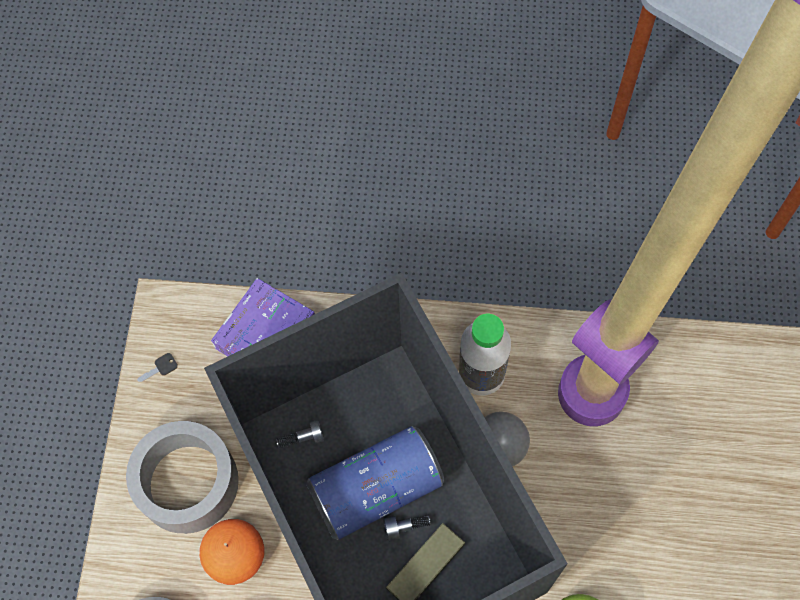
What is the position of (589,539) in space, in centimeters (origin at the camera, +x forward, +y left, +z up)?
(111.0, -18.7, -23.7)

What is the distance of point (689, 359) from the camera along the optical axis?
1180 mm

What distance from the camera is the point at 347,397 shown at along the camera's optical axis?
1168 millimetres

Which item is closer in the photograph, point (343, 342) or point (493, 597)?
point (493, 597)

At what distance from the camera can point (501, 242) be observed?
2250 millimetres

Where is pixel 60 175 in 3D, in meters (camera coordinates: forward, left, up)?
(2.329, 0.704, 0.258)

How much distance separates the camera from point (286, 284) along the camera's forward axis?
2.224m

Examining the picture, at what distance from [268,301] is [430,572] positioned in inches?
12.87

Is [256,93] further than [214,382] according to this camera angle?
Yes

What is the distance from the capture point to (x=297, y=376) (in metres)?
1.118

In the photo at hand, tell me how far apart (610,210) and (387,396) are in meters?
1.221

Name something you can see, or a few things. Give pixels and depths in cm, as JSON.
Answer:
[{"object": "bottle", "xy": [484, 354], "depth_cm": 107.4}]

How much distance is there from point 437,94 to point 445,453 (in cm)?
137.8

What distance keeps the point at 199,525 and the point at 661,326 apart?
521 millimetres

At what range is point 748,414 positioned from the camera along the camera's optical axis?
1155 mm

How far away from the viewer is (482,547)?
110.6 centimetres

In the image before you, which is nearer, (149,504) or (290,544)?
(290,544)

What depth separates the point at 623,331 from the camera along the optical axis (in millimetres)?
966
